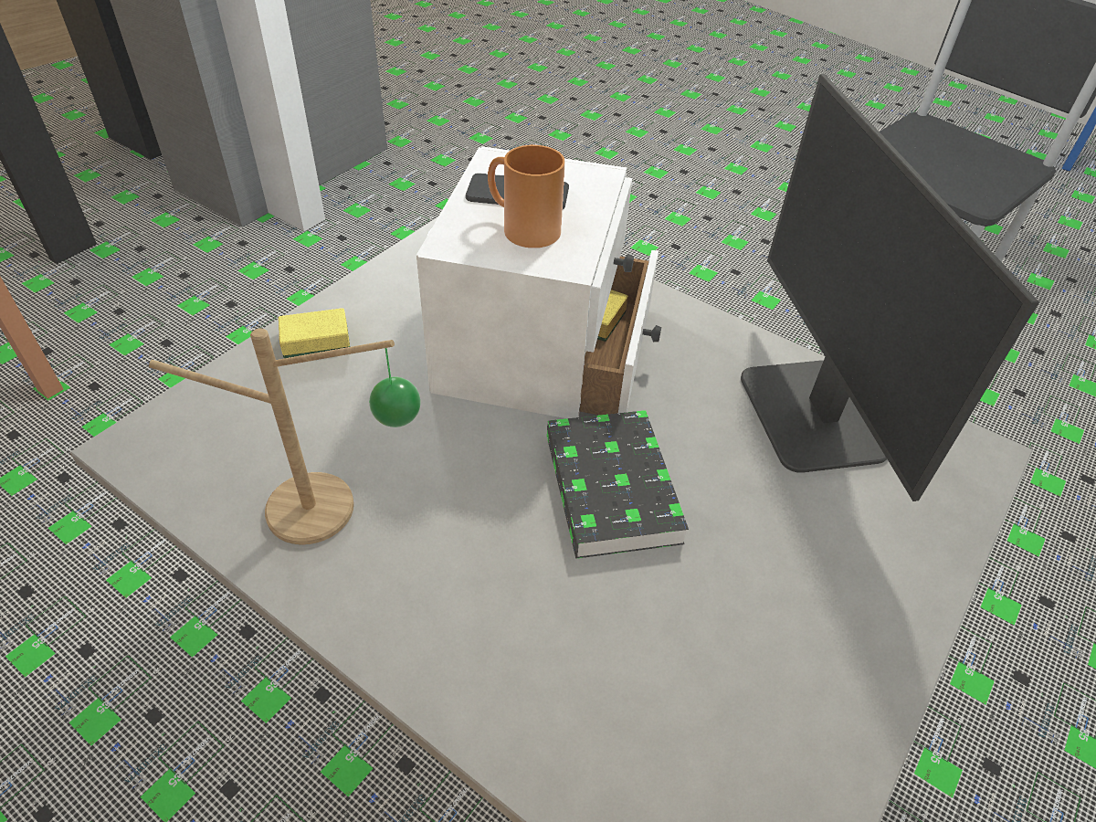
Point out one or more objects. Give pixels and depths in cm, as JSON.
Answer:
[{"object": "book", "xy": [614, 484], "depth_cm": 109.7}, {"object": "mug", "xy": [531, 194], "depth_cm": 103.4}]

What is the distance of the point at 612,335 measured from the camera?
1.350 m

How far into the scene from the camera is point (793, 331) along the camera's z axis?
238.4cm

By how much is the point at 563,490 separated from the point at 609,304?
38.8 centimetres

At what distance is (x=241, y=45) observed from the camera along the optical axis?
7.438 ft

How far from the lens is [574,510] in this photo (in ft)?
3.493

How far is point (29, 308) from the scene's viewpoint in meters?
2.329

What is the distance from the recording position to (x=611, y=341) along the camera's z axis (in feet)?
4.396

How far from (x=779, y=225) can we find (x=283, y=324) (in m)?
0.814

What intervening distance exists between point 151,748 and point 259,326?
120.2cm

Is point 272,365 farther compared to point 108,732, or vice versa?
point 108,732

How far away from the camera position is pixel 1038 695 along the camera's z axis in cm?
162.2

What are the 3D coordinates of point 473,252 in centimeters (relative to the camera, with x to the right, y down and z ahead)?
(-10.0, -21.3, 108.1)

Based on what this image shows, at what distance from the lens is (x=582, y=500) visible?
107.7 centimetres

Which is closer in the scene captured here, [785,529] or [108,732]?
[785,529]

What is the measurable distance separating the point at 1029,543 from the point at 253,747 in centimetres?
175.0

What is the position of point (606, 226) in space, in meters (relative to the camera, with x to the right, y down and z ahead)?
(0.083, -0.262, 1.137)

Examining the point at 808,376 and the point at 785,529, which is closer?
the point at 785,529
